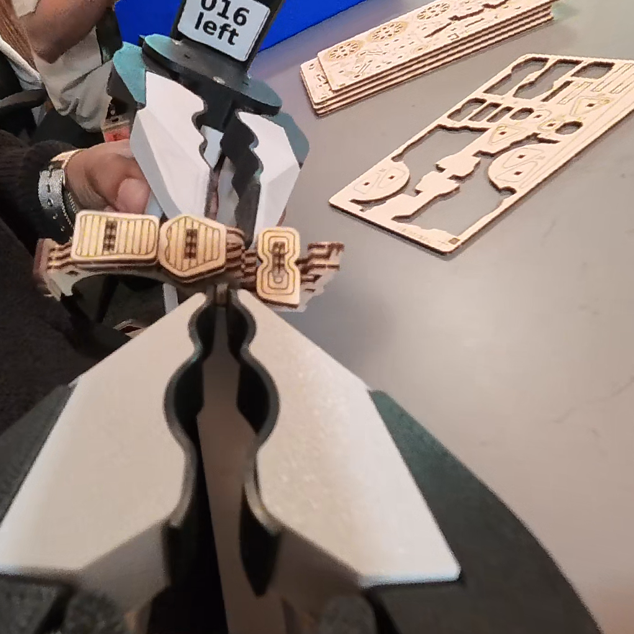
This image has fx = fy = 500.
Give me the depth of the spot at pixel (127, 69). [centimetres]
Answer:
19.6 cm
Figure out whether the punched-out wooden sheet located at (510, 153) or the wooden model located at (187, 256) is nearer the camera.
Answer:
The wooden model
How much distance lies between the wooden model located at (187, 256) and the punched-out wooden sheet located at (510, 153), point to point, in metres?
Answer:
0.219 m
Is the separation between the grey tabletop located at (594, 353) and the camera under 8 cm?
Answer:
No
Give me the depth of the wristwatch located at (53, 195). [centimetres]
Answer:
26.1 cm
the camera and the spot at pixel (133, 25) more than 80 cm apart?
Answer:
No
